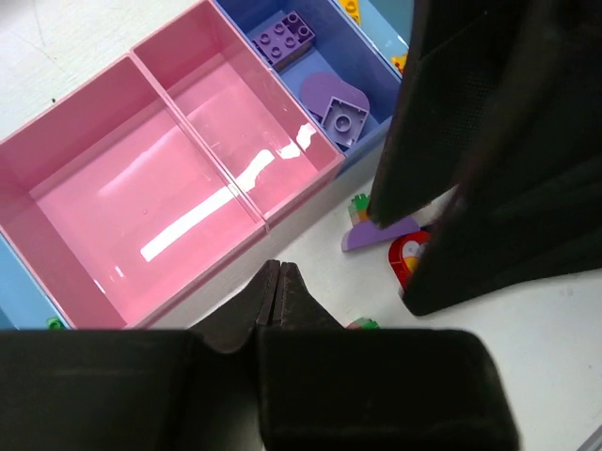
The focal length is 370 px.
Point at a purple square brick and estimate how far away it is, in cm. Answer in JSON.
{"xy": [343, 121], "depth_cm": 29.8}
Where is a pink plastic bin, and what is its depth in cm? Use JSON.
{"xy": [151, 176], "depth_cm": 33.3}
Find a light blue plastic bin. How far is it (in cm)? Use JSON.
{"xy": [341, 51], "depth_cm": 31.8}
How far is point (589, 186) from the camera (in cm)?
8.0
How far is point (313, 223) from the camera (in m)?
0.337
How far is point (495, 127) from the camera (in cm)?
7.7
